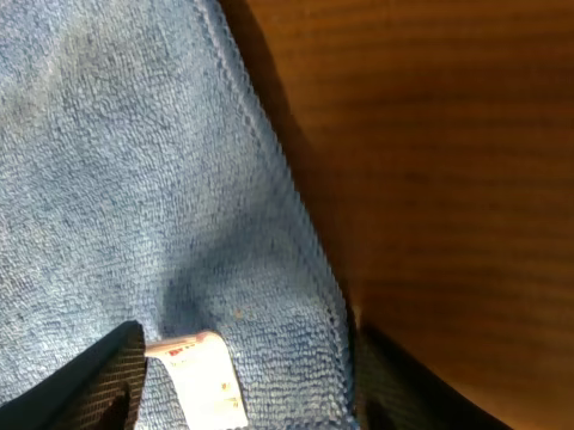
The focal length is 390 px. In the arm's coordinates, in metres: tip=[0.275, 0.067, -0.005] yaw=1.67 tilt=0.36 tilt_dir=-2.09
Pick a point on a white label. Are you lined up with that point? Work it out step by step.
White label: at (205, 376)
Where the gripper would land: (253, 346)
Gap right in the image ≈ -0.012 m
Gap up in the image ≈ -0.011 m
Image right, in the arm's axes = (cos(yaw), sin(yaw)) = (cos(1.67), sin(1.67)) = (-0.099, 0.995)
Image up, in the arm's axes = (-sin(yaw), cos(yaw)) = (-0.995, -0.099)
Move = gap right * image right + gap up * image up = -0.012 * (-0.099, 0.995) + (-0.011) * (-0.995, -0.099) = (0.012, -0.011) m
Target = tip + move = (0.275, 0.067) + (0.012, -0.011) = (0.287, 0.056) m
Length of the move = sqrt(0.012^2 + (-0.011)^2) = 0.016 m
Lined up (within 0.02 m)? 0.016 < 0.02, so yes
